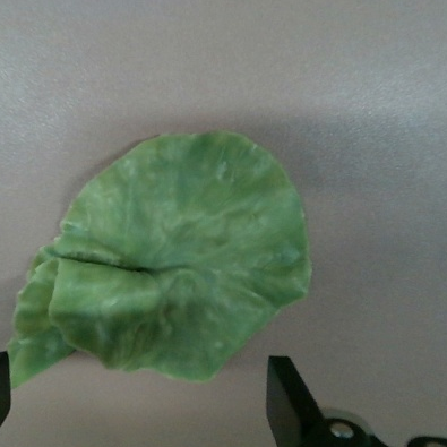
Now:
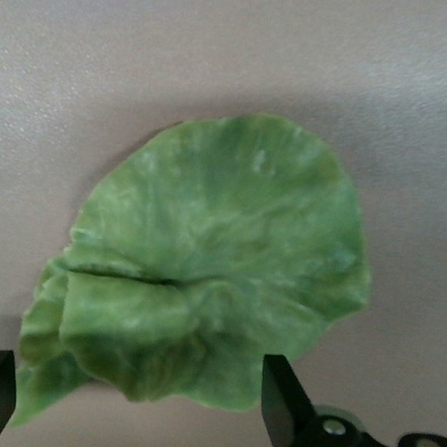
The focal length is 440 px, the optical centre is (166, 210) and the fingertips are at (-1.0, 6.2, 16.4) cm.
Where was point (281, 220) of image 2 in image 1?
[238, 220]
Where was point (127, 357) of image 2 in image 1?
[105, 331]
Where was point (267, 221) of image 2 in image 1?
[227, 220]
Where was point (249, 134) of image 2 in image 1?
[214, 148]
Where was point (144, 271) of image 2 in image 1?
[122, 259]
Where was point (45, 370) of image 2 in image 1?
[35, 343]
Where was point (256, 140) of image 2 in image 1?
[219, 153]
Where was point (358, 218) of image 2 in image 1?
[302, 221]
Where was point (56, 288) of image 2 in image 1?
[46, 271]
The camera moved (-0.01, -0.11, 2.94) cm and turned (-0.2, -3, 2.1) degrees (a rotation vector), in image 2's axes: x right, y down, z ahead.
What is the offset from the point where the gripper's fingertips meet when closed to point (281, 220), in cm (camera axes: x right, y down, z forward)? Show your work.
Same point in image 1: (238, 220)
Lens distortion: small
Without the rotation = (238, 220) rotated by (0.2, 3, -2.1) degrees = (262, 215)
Parallax in x = 262 - 281 = -19 px
Pixels from centre = 262 - 166 = 96 px
Depth = (focal length * move right - pixels from centre * move ahead) / parallax = (440 * (-0.01) - 96 * 2.94) / (-19) = (-4.4 - 282.24) / (-19) = -286.64 / (-19) = 15.1 cm
Right of the camera = (x - centre x) * depth / focal length = (281 - 166) * 15.1 / 440 = 3.9 cm
Down from the camera = (y - centre y) * depth / focal length = (220 - 210) * 15.1 / 440 = 0.3 cm
Offset = (right, down, depth) - fingertips = (3.9, 0.3, 15.1) - (-1.0, 6.2, 16.4) = (4.9, -5.9, -1.3) cm
Between the fingers? no
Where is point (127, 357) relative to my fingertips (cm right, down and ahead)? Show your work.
Same point in image 1: (105, 331)
Lens distortion: small
Without the rotation = (105, 331) rotated by (0.2, 3, -2.1) degrees = (133, 330)
Parallax in y = 330 - 357 = -27 px
Pixels from centre = 330 - 210 = 120 px
Depth = (focal length * move down - pixels from centre * move ahead) / parallax = (440 * (-0.11) - 120 * 2.94) / (-27) = (-48.4 - 352.8) / (-27) = -401.2 / (-27) = 14.9 cm
Right of the camera = (x - centre x) * depth / focal length = (127 - 166) * 14.9 / 440 = -1.3 cm
Down from the camera = (y - centre y) * depth / focal length = (357 - 210) * 14.9 / 440 = 5.0 cm
Offset = (right, down, depth) - fingertips = (-1.3, 5.0, 14.9) - (-1.0, 6.2, 16.4) = (-0.3, -1.2, -1.5) cm
Between the fingers? maybe
